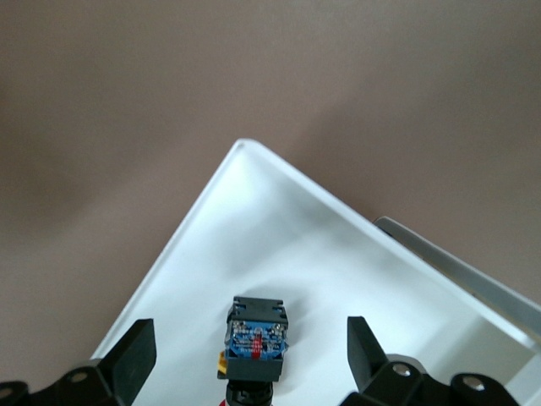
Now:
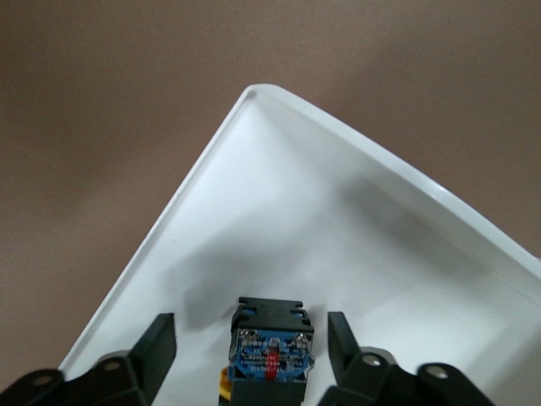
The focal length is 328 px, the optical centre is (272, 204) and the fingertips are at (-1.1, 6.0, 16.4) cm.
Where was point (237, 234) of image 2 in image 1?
[232, 250]
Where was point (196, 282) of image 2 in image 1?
[201, 285]
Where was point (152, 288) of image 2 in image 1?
[169, 289]
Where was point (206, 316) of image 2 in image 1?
[210, 311]
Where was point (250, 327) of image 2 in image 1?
[240, 319]
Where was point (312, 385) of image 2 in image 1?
[287, 363]
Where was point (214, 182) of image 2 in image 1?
[213, 211]
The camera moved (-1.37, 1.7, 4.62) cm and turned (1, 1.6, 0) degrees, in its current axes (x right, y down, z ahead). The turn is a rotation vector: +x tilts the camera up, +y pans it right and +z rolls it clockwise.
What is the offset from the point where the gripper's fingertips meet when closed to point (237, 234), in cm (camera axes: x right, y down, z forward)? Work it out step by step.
Same point in image 1: (232, 250)
Lens distortion: small
Corrected for the turn = (232, 250) rotated by (-1, -1.6, 0) degrees = (223, 256)
Parallax in y = 256 - 234 = 22 px
Pixels from centre = 256 - 204 = 52 px
Depth = (focal length * move down - pixels from centre * move ahead) / parallax = (328 * 1.7 - 52 * 4.62) / 22 = (557.6 - 240.24) / 22 = 317.36 / 22 = 14.4 cm
Right of the camera = (x - centre x) * depth / focal length = (237 - 272) * 14.4 / 328 = -1.5 cm
Down from the camera = (y - centre y) * depth / focal length = (234 - 204) * 14.4 / 328 = 1.3 cm
From the fingertips = (right, down, depth) - fingertips = (-1.5, 1.3, 14.4) - (-1.1, 6.0, 16.4) = (-0.4, -4.7, -2.0) cm
Would closing now pinch that exact spot? no
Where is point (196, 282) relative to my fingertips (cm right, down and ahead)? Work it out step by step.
Same point in image 1: (201, 285)
Lens distortion: small
Corrected for the turn = (201, 285) rotated by (-1, -1.6, 0) degrees = (191, 292)
Parallax in y = 292 - 282 = 10 px
Pixels from centre = 292 - 204 = 88 px
Depth = (focal length * move down - pixels from centre * move ahead) / parallax = (328 * 1.7 - 88 * 4.62) / 10 = (557.6 - 406.56) / 10 = 151.04 / 10 = 15.1 cm
Right of the camera = (x - centre x) * depth / focal length = (196 - 272) * 15.1 / 328 = -3.5 cm
Down from the camera = (y - centre y) * depth / focal length = (282 - 204) * 15.1 / 328 = 3.6 cm
From the fingertips = (right, down, depth) - fingertips = (-3.5, 3.6, 15.1) - (-1.1, 6.0, 16.4) = (-2.4, -2.4, -1.3) cm
Would closing now pinch that exact spot? no
